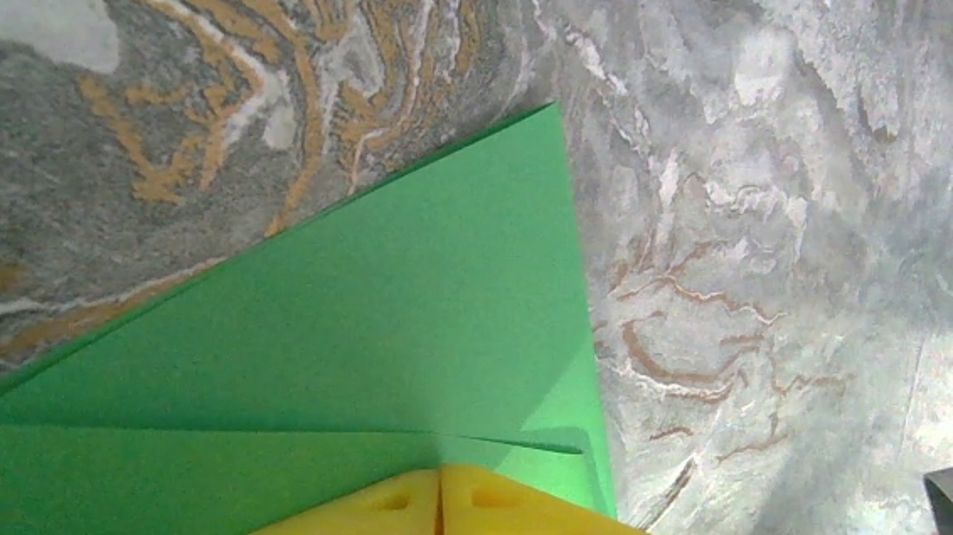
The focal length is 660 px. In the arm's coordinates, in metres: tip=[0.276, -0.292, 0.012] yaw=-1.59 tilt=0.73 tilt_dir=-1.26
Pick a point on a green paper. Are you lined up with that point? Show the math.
Green paper: at (46, 529)
Going straight down, the gripper lands at: (428, 499)
Offset right in the image ≈ -0.047 m
Offset up in the image ≈ 0.019 m (as if seen from straight overhead; perspective puts the point's pixel below the landing spot)
Image right, in the arm's axes = (cos(yaw), sin(yaw)) = (cos(-1.59), sin(-1.59)) = (-0.019, -1.000)
Image up, in the arm's axes = (-sin(yaw), cos(yaw)) = (1.000, -0.019)
Move = offset right · image right + offset up · image up = -0.047 · (-0.019, -1.000) + 0.019 · (1.000, -0.019) = (0.020, 0.047) m
Goal = tip + move = (0.276, -0.292) + (0.020, 0.047) = (0.296, -0.245) m
Length of the move = √(0.020² + 0.047²) = 0.051 m
Lined up (within 0.02 m)? 0.051 ≥ 0.02, so no
